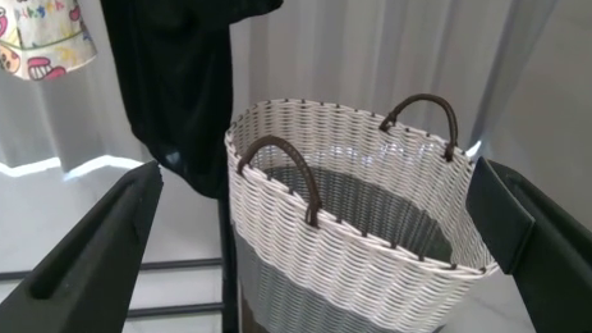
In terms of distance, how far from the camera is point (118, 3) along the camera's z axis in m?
0.59

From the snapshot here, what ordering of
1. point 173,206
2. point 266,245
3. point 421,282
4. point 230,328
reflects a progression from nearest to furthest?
point 421,282 < point 266,245 < point 230,328 < point 173,206

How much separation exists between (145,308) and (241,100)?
2.371 ft

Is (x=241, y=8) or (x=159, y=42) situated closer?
(x=241, y=8)

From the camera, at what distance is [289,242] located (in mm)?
572

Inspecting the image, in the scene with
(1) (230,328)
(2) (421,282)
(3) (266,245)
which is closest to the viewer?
(2) (421,282)

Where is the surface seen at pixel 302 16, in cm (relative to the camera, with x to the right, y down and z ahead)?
(1.9, -46.4, 130.6)

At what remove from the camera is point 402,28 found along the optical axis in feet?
4.54

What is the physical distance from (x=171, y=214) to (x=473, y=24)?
1163mm

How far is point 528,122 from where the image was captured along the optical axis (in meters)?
1.38

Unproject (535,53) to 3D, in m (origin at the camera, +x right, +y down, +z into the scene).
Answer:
(0.778, -0.368, 1.383)

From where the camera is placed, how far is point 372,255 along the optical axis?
1.657 feet

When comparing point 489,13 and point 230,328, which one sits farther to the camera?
point 489,13

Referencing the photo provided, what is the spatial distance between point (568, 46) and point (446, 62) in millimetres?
364

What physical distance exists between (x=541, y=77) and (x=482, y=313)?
0.81 metres

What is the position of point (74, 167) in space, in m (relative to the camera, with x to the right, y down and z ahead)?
(-0.738, 0.002, 1.364)

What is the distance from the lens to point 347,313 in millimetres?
577

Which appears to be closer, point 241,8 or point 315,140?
point 241,8

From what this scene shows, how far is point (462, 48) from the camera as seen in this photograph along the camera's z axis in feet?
4.83

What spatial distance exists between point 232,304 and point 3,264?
59.6 cm

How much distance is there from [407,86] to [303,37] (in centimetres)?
42.3

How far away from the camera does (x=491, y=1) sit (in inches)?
55.08

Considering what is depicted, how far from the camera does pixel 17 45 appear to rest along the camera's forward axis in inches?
22.78
